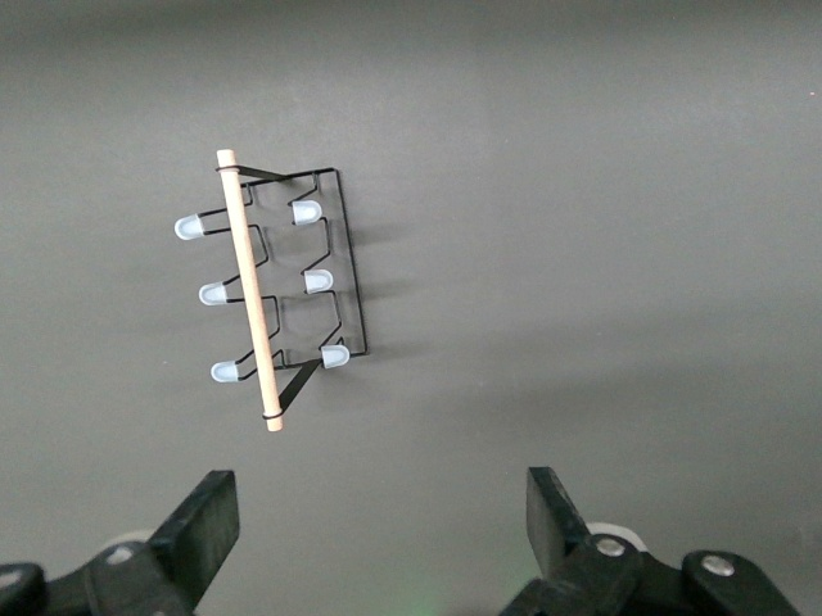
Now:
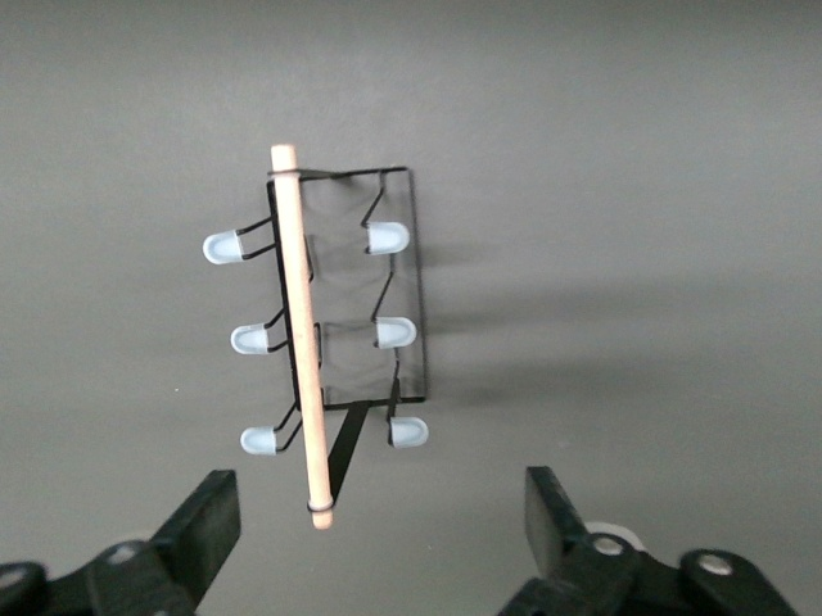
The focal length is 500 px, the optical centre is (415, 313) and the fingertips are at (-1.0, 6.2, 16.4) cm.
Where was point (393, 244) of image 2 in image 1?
[311, 216]
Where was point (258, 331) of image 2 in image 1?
[219, 287]
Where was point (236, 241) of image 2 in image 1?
[199, 222]
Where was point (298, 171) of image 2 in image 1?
[238, 167]
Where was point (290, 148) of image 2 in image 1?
[231, 150]
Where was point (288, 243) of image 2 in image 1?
[232, 217]
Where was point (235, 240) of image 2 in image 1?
[197, 221]
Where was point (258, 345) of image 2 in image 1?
[219, 298]
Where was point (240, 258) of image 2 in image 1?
[202, 234]
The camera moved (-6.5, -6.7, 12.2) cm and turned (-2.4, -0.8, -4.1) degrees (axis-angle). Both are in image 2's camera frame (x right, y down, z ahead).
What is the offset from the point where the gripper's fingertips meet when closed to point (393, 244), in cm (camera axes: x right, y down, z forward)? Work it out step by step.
In image 1: (311, 216)
Lens distortion: small
Without the rotation = (311, 216) rotated by (2.4, 0.8, 4.1) degrees = (325, 187)
Shift in x = 325 - 393 = -68 px
Pixels from centre = 325 - 415 = -90 px
Depth = (focal length × move right - pixels from centre × move ahead) / shift = (500 × (-6.5) - (-90) × 12.2) / (-68) = (-3250 - (-1098)) / (-68) = -2152 / (-68) = 31.6 cm
Right of the camera = (x - centre x) × depth / focal length = (393 - 415) × 31.6 / 500 = -1.4 cm
Down from the camera = (y - centre y) × depth / focal length = (244 - 313) × 31.6 / 500 = -4.4 cm
Offset = (right, down, depth) - fingertips = (-1.4, -4.4, 31.6) - (-1.0, 6.2, 16.4) = (-0.4, -10.6, 15.2) cm
Between the fingers? no
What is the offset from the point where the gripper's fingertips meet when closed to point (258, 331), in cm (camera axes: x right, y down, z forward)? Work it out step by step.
In image 1: (219, 287)
Lens distortion: small
Without the rotation = (219, 287) rotated by (2.4, 0.8, 4.1) degrees = (229, 252)
Shift in y = 252 - 331 = -79 px
Pixels from centre = 252 - 313 = -61 px
Depth = (focal length × move down - pixels from centre × move ahead) / shift = (500 × (-6.7) - (-61) × 12.2) / (-79) = (-3350 - (-744.2)) / (-79) = -2605.8 / (-79) = 33.0 cm
Right of the camera = (x - centre x) × depth / focal length = (258 - 415) × 33.0 / 500 = -10.4 cm
Down from the camera = (y - centre y) × depth / focal length = (331 - 313) × 33.0 / 500 = 1.2 cm
Offset = (right, down, depth) - fingertips = (-10.4, 1.2, 33.0) - (-1.0, 6.2, 16.4) = (-9.4, -5.0, 16.6) cm
Between the fingers? no
